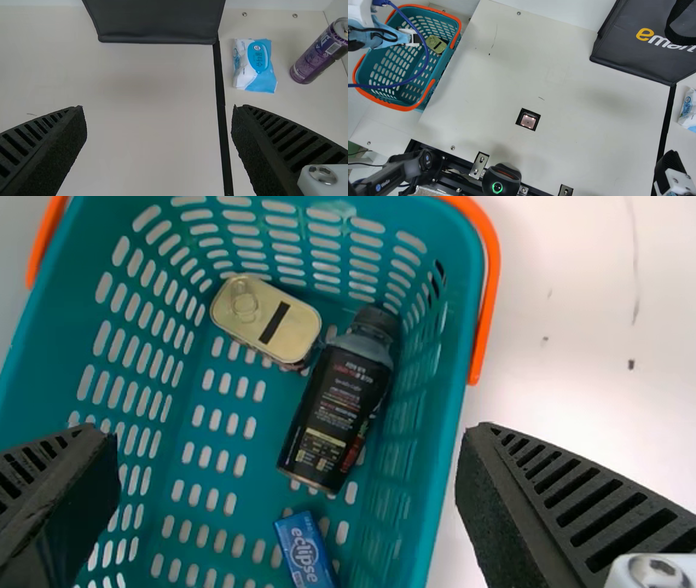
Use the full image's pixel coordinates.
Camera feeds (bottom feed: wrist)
how big is the dark bottle @ (338, 404) lengthwise
Measure in metres.
0.165 meters

Please estimate the real-world length of the tin @ (266, 318), taking its longest visible dimension. Measure in metres.
0.102 meters

I'm curious how wide the dark bottle @ (338, 404) is. Measure in metres.
0.063 meters

Is it the basket @ (23, 374) or the tin @ (266, 318) that's closer to the camera?
The basket

Could a parallel gripper set to 0.026 meters close around the tin @ (266, 318)? Answer yes or no.
No

